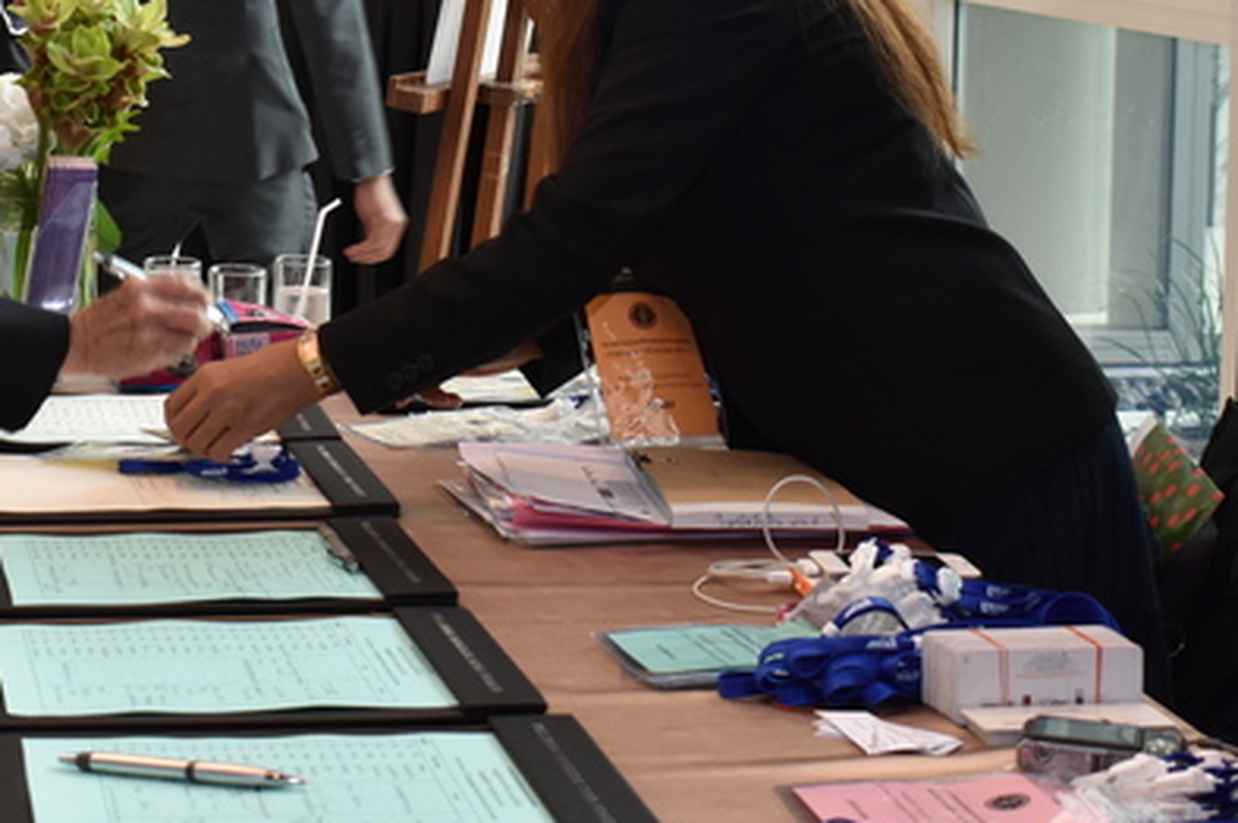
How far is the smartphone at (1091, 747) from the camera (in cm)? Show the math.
Edges: (1022, 730), (1186, 750)
Real size parallel to the image plane ≈ 10.5 cm
Apparent size = √((1186 − 1022)² + (750 − 730)²) = 165 px
Focal length ≈ 2910 px
Distance from the camera = focal length × real size ÷ apparent size = 2910 × 10.5 ÷ 165 = 185.2 cm
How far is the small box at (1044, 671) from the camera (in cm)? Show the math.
Edges: (921, 676), (1142, 657)
Real size parallel to the image plane ≈ 14.8 cm
Apparent size = √((1142 − 921)² + (676 − 657)²) = 222 px
Distance from the camera = focal length × real size ÷ apparent size = 2910 × 14.8 ÷ 222 = 194.0 cm
